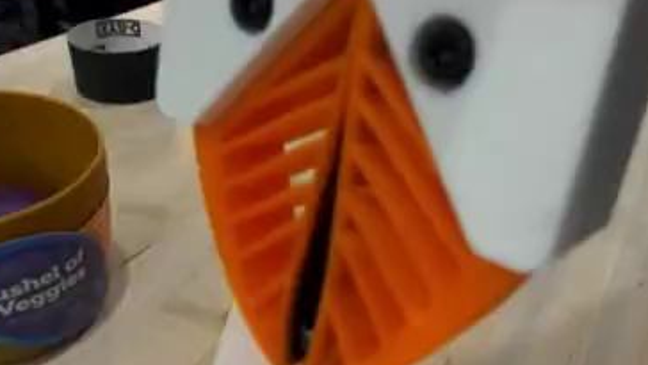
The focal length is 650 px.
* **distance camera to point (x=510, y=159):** 10.6 centimetres
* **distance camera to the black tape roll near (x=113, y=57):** 60.0 centimetres
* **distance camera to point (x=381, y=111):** 13.2 centimetres
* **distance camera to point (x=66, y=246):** 33.3 centimetres
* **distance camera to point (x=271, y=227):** 16.1 centimetres
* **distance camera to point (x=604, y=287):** 42.4 centimetres
